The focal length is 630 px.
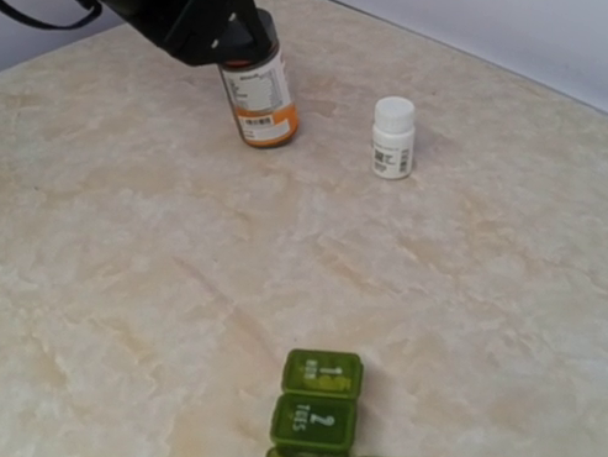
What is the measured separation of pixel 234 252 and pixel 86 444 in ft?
0.550

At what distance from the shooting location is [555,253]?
427mm

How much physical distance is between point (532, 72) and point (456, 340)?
1.300ft

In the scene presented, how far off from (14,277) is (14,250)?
3.0cm

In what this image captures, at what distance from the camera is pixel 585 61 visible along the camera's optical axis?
59.7 centimetres

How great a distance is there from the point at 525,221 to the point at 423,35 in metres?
0.375

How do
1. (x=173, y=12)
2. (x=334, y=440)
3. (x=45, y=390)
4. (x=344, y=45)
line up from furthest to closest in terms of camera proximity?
(x=344, y=45) → (x=173, y=12) → (x=45, y=390) → (x=334, y=440)

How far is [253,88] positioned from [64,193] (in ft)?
0.580

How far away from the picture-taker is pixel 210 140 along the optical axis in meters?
0.547

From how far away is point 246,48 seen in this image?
0.437m

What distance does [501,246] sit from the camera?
435 millimetres

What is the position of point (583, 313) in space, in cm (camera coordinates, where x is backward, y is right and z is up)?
(-38.6, 18.1, -5.5)

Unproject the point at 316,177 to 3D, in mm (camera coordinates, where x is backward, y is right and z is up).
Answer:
(-500, 10, 41)

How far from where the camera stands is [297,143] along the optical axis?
537 millimetres

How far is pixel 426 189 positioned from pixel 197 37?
0.690 ft

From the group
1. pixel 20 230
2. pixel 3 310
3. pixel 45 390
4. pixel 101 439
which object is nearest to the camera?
pixel 101 439

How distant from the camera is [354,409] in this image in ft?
1.025

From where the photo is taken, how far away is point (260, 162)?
20.37 inches

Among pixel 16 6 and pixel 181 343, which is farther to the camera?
pixel 16 6

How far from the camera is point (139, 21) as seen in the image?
1.254 ft

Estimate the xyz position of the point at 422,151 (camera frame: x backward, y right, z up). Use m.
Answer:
(-0.524, 0.100, 0.065)

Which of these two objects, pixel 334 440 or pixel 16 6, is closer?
pixel 334 440
